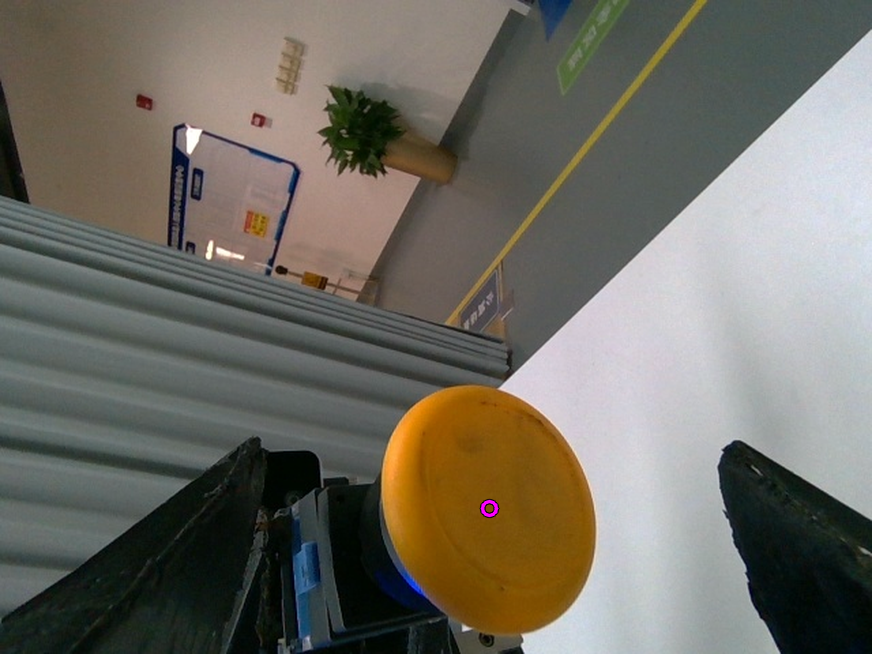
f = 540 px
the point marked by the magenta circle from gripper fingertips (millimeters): 25
